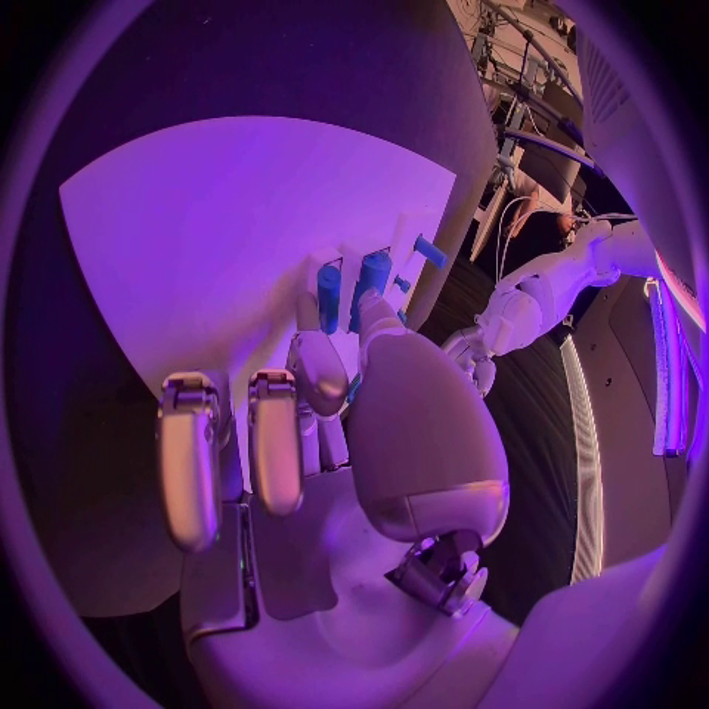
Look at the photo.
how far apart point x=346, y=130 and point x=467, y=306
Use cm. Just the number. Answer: 179.0
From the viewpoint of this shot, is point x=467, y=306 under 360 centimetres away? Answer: yes
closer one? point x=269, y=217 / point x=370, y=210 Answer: point x=269, y=217
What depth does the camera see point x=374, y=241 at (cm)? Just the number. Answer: 15.1
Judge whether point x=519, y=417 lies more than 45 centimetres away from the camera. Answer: yes
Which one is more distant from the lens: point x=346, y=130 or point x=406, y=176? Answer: point x=406, y=176
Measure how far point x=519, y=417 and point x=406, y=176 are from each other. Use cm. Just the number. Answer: 149.8
